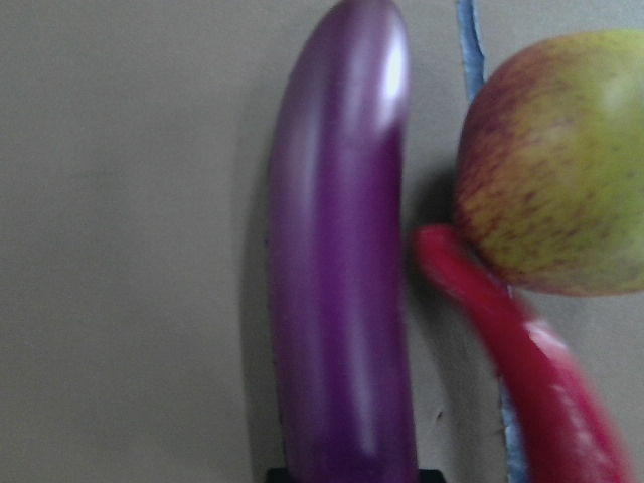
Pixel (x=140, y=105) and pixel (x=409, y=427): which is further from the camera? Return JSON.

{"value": "pixel (x=140, y=105)"}

